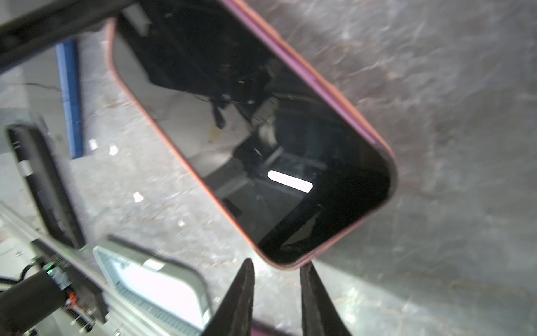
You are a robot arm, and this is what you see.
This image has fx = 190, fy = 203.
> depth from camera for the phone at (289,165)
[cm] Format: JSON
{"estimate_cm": 8.4}
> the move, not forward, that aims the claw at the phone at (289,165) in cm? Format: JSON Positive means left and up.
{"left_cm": -0.8, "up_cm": 4.8}
